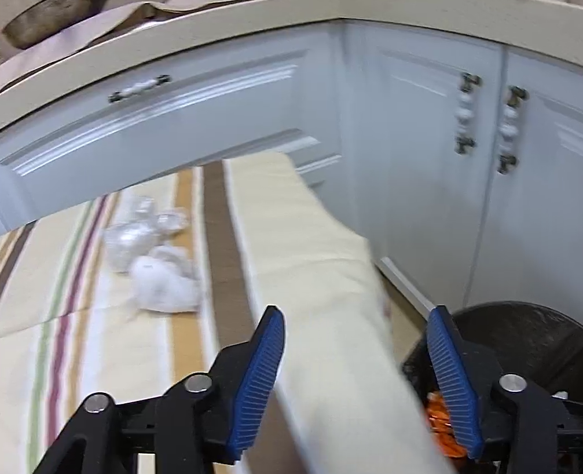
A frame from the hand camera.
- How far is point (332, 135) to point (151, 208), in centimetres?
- About 57.4 cm.
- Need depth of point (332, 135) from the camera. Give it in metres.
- About 0.783 m.
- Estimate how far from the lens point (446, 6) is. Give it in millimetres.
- About 356 mm.
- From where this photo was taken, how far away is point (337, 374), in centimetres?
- About 18.4 cm.
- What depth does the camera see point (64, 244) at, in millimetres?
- About 343 mm.
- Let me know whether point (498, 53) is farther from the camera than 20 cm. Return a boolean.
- True
